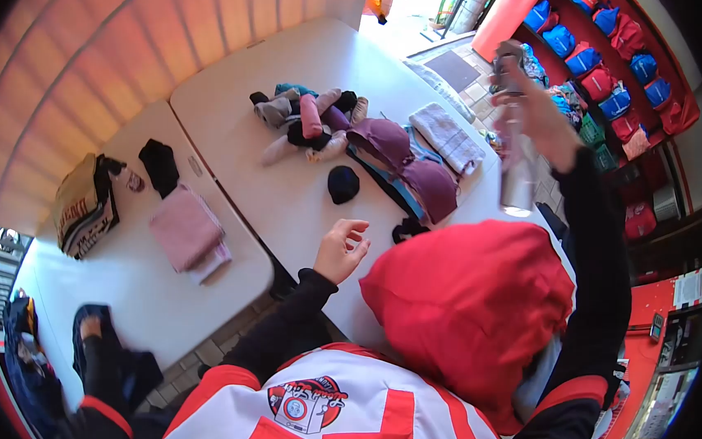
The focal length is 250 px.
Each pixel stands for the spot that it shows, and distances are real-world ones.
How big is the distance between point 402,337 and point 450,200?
0.423 m

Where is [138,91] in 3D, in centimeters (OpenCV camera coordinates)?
(-68.3, -41.3, 51.7)

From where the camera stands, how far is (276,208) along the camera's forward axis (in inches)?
22.86

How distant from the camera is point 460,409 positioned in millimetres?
192

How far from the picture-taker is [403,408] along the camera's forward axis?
0.190 meters

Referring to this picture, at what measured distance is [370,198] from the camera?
0.622m

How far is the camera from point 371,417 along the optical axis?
0.180 metres

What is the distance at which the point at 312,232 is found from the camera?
0.582 metres

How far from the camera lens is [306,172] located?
606 mm

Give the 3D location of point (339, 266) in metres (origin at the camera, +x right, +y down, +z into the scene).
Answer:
(-0.016, 0.067, 0.362)

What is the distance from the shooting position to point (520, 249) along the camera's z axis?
27.9 centimetres

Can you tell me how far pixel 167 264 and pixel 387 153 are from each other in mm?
578

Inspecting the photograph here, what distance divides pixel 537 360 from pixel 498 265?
27.2 centimetres

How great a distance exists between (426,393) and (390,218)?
44.8 cm

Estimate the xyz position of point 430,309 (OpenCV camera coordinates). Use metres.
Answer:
(0.096, 0.107, 0.278)

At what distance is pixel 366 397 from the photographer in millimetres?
200
